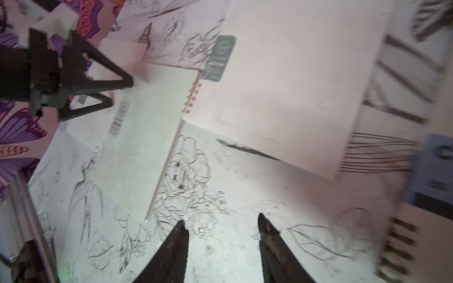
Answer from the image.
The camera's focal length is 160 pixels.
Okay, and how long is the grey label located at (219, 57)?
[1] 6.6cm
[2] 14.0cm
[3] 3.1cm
[1] 6.6cm
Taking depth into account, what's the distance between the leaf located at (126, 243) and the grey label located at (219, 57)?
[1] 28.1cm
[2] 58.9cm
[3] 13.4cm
[1] 28.1cm
